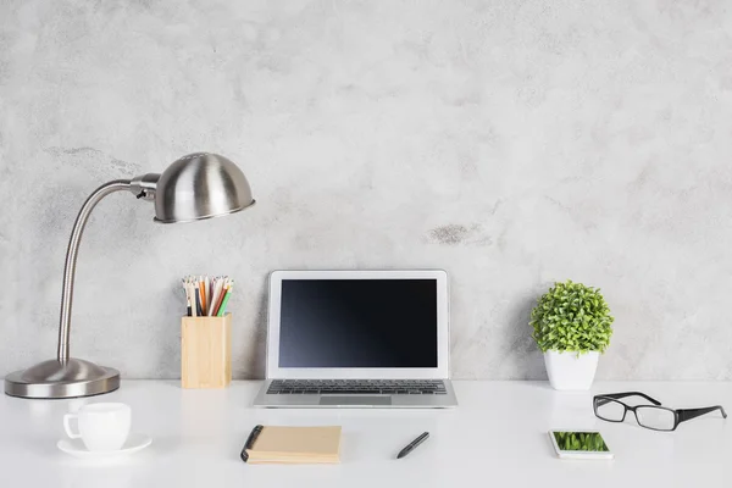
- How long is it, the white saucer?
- 0.12 metres
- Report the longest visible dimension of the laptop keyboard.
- 0.28 metres
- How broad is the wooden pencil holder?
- 0.08 metres
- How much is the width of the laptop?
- 0.30 metres
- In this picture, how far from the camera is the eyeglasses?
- 1.69 metres
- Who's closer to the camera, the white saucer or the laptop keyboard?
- the white saucer
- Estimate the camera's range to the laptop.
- 1.87 metres
